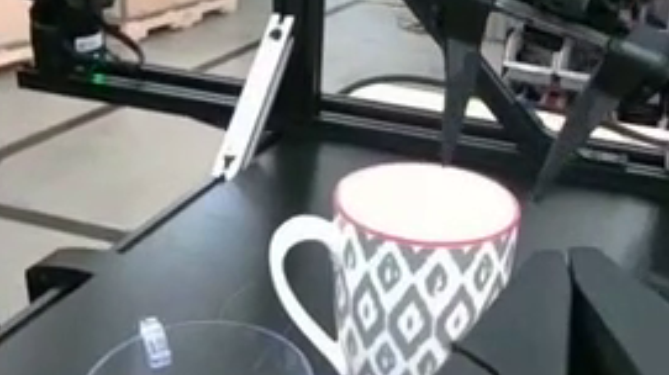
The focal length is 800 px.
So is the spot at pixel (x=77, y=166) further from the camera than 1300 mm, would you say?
yes
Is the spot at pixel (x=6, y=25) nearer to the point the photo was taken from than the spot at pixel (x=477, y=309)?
no
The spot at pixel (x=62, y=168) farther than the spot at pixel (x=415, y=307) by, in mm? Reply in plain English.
2498 mm farther.
